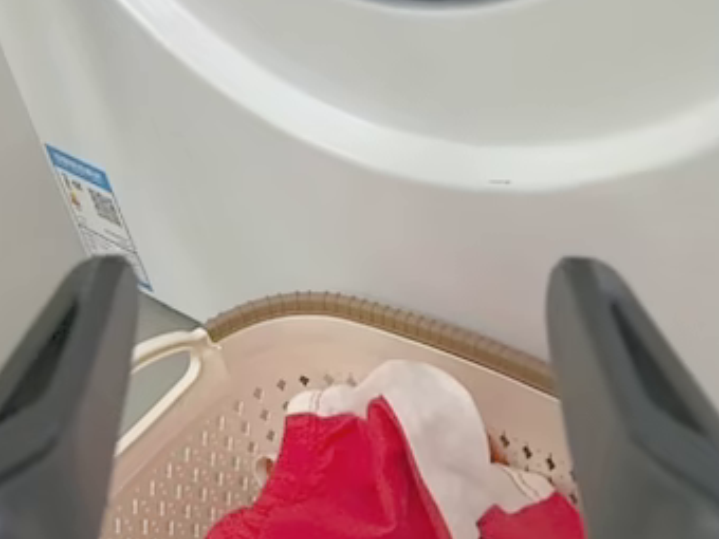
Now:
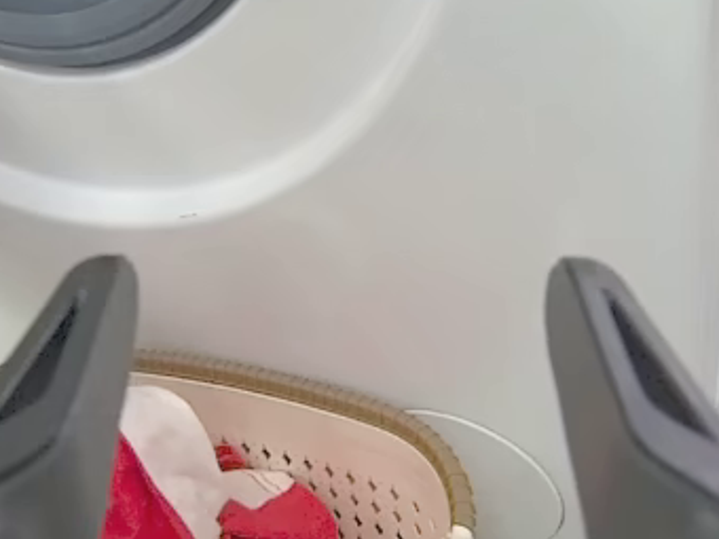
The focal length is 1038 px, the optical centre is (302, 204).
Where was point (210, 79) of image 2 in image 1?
[560, 33]
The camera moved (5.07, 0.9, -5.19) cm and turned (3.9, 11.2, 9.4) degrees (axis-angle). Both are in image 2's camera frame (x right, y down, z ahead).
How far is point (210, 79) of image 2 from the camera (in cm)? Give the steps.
Same point in image 1: (560, 33)
Lens distortion: small
With the camera's turn undone = (560, 33) rotated by (-3.9, -11.2, -9.4) degrees = (327, 86)
Parallax in x = 327 - 210 = 117 px
Pixels from centre = 327 - 302 = 25 px
Depth = (focal length * move right - pixels from centre * move ahead) / parallax = (1038 * 5.07 - 25 * (-5.19)) / 117 = (5262.66 - (-129.75)) / 117 = 5392.41 / 117 = 46.1 cm
